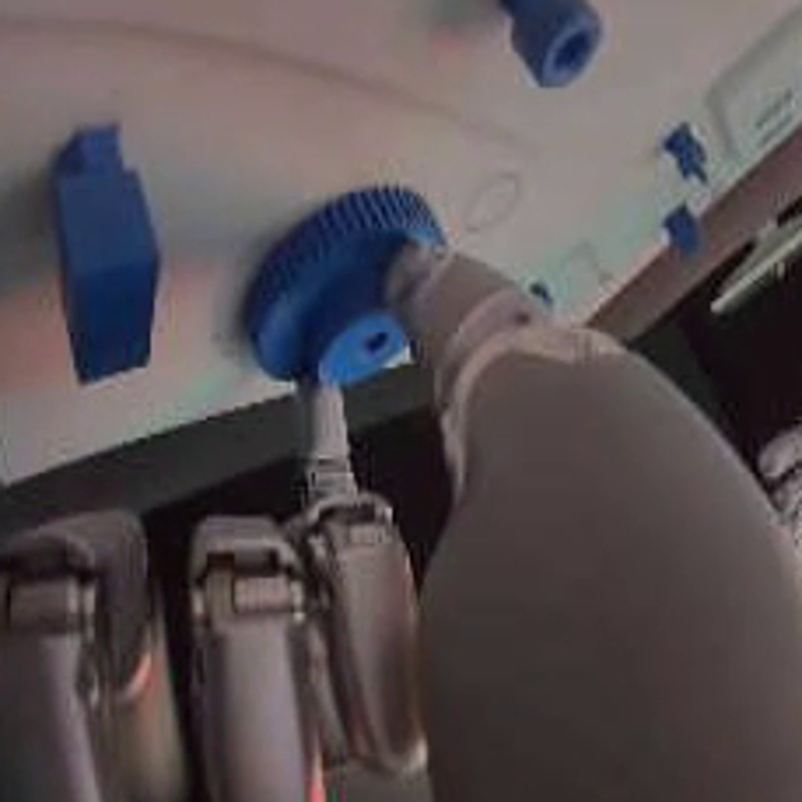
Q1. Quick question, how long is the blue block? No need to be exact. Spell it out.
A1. Three centimetres.

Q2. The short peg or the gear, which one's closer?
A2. The short peg.

